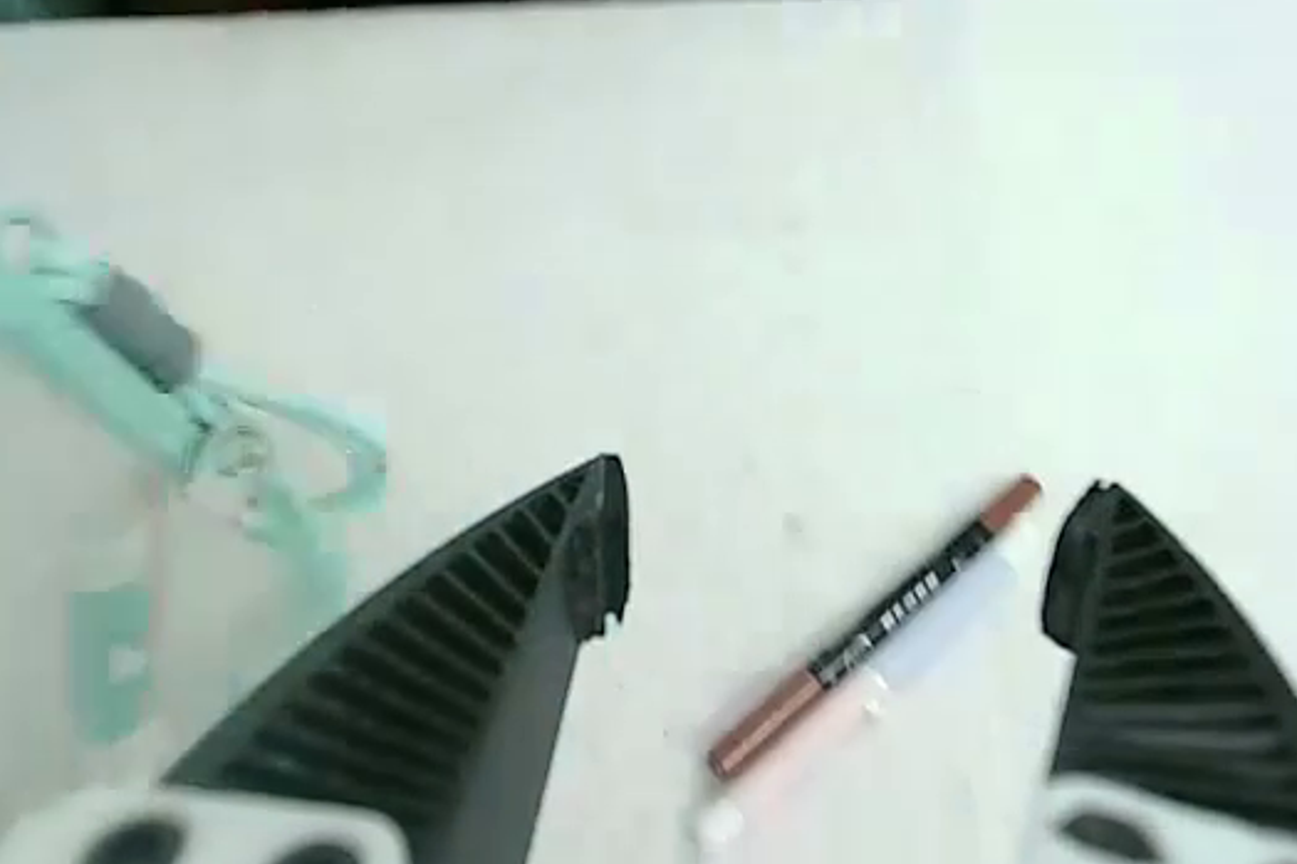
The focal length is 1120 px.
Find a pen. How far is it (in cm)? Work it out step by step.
Position in the image: (798, 696)
Opposite edges: (714, 771), (1034, 480)
Size in the image = √((1034 - 714)² + (771 - 480)²) = 433 px
Real size ≈ 15.0 cm
Distance from the camera = focal length · real size / size in the image = 1120 · 15.0 / 433 = 38.8 cm
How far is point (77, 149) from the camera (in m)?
0.512
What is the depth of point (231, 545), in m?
0.411
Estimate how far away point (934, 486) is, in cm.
41.3
